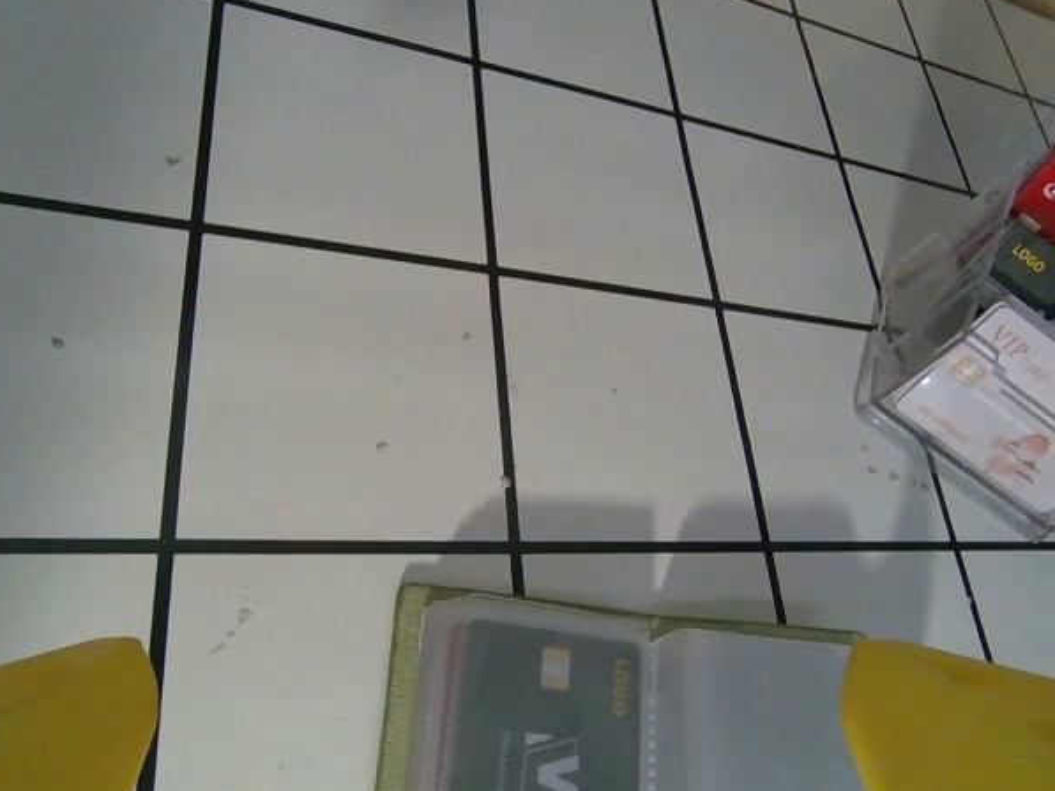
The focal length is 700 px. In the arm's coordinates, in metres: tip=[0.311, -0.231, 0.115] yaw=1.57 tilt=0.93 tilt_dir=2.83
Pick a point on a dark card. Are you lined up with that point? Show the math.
Dark card: at (543, 737)
Going straight down, the gripper lands at: (338, 696)
Gap right in the image: about 0.054 m
Gap up in the image: about -0.010 m
Image right, in the arm's axes = (cos(yaw), sin(yaw)) = (cos(1.57), sin(1.57)) = (0.001, 1.000)
Image up, in the arm's axes = (-sin(yaw), cos(yaw)) = (-1.000, 0.001)
Move = gap right * image right + gap up * image up = 0.054 * (0.001, 1.000) + (-0.010) * (-1.000, 0.001) = (0.010, 0.054) m
New position = tip + move = (0.311, -0.231) + (0.010, 0.054) = (0.321, -0.177) m
Distance to move = sqrt(0.010^2 + 0.054^2) = 0.055 m
Lined up (within 0.02 m)? 0.055 >= 0.02, so no
